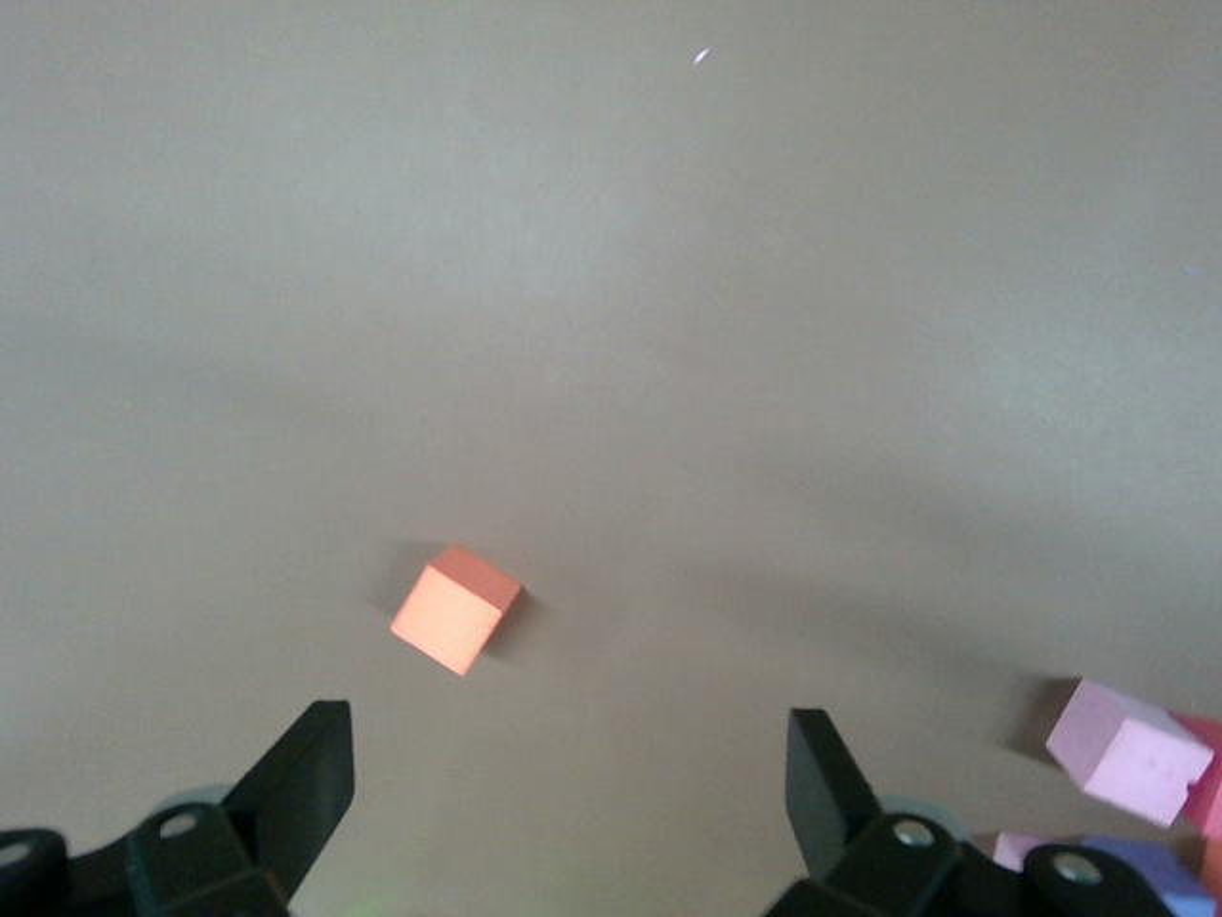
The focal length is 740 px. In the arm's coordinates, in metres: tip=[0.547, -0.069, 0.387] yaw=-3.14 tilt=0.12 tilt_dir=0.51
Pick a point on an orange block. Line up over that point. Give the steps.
Orange block: pixel (461, 597)
Spot straight below the gripper: (657, 474)
Gap right in the picture ≈ -0.136 m
Gap up in the picture ≈ -0.079 m
Picture right, in the arm's axes = (cos(yaw), sin(yaw)) = (cos(-3.14), sin(-3.14)) = (-1.000, -0.002)
Picture up, in the arm's axes = (-sin(yaw), cos(yaw)) = (0.002, -1.000)
Move = gap right · picture right + gap up · picture up = -0.136 · (-1.000, -0.002) + (-0.079) · (0.002, -1.000) = (0.136, 0.079) m
Goal = tip + move = (0.547, -0.069) + (0.136, 0.079) = (0.683, 0.010) m
Length of the move = √(0.136² + 0.079²) = 0.157 m
Already lined up (within 0.02 m)? 0.157 ≥ 0.02, so no
